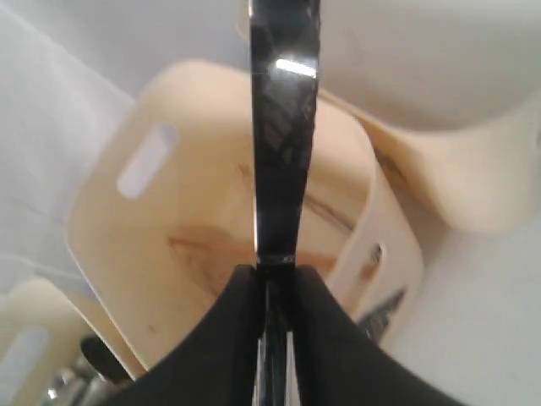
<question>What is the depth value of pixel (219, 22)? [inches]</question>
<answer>Approximately 21 in.</answer>
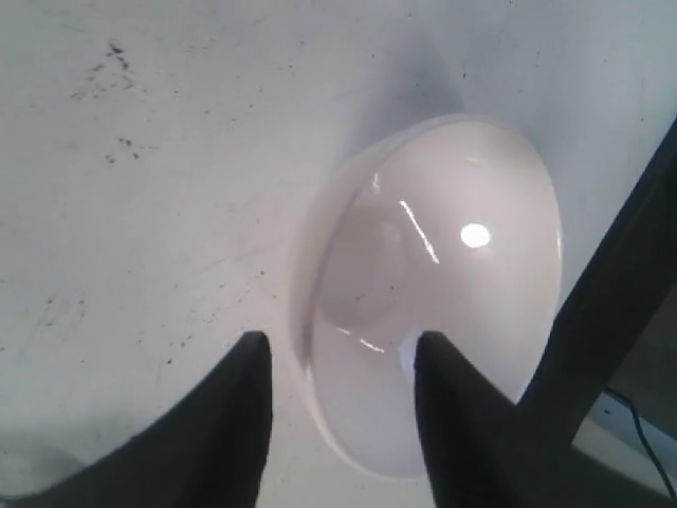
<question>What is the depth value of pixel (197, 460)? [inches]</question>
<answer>Approximately 3 in.</answer>
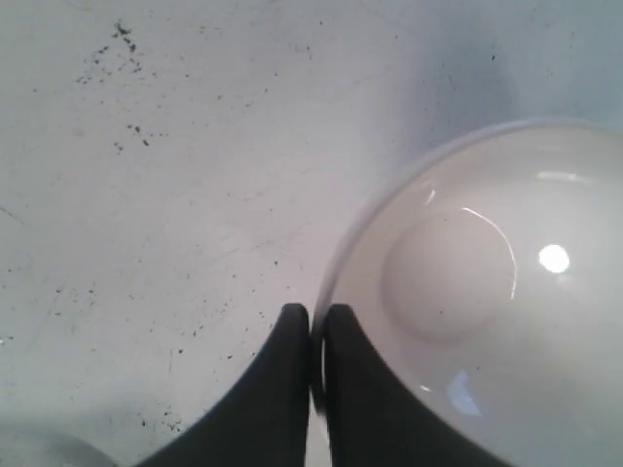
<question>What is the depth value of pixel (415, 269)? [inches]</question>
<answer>Approximately 6 in.</answer>
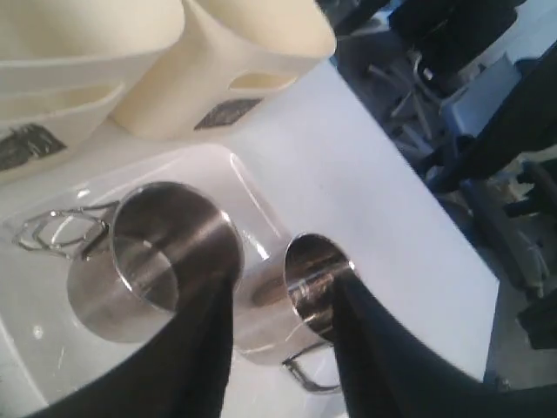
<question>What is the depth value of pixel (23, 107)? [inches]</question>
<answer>Approximately 8 in.</answer>
